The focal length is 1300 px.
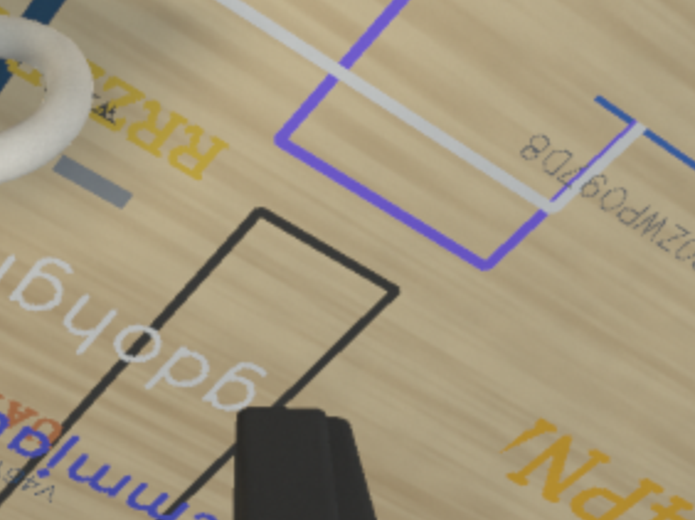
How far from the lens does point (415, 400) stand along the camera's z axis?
402 mm

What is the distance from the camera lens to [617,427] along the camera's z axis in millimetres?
416

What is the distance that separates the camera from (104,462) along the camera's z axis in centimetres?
40.9

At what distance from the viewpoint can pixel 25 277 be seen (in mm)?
361
